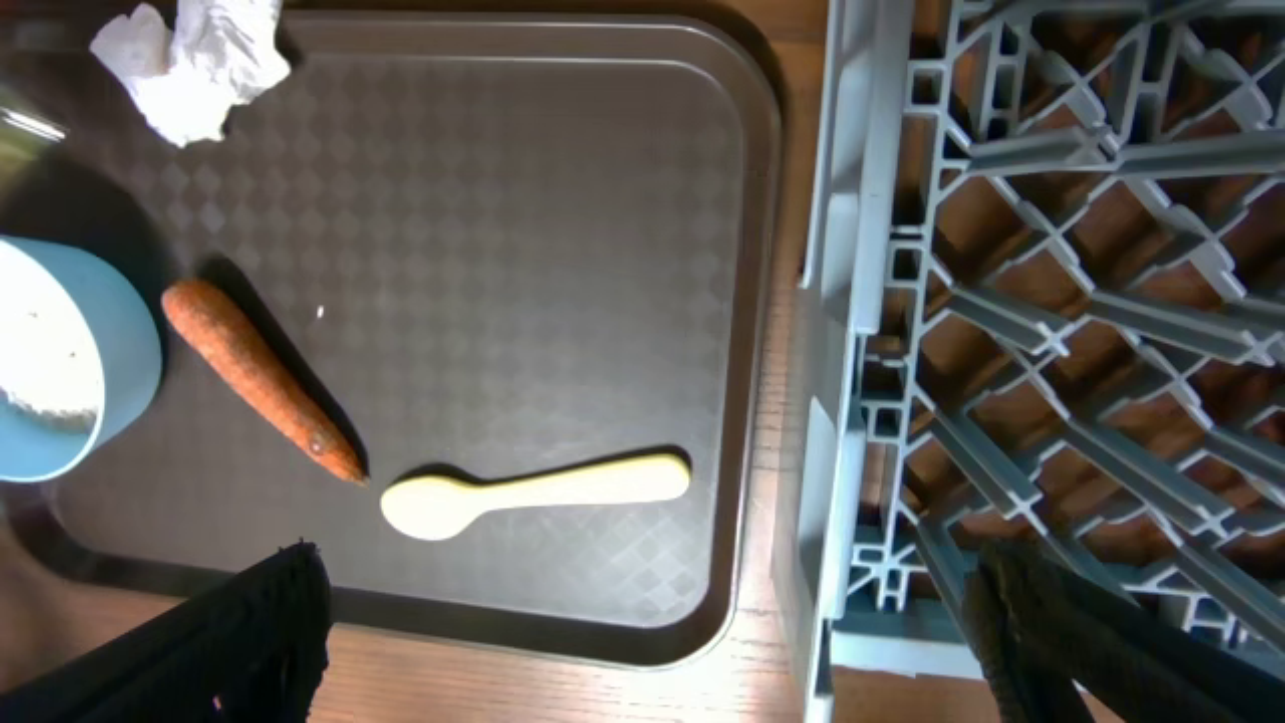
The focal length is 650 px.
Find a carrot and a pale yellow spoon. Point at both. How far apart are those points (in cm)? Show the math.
Carrot: at (211, 324), depth ~ 30.0 cm
Pale yellow spoon: at (430, 505), depth ~ 32.7 cm
Gap in the image plane ~ 13.0 cm
Depth gap = 32.7 - 30.0 = 2.7 cm
Distance = sqrt(gap in the image plane**2 + depth gap**2) = sqrt(13.0**2 + 2.7**2) = 13.3 cm
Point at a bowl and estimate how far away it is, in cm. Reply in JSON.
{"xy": [43, 450], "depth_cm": 33.1}
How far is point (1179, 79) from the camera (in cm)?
23.5
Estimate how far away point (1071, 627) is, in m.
0.070
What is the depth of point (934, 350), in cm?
28.1
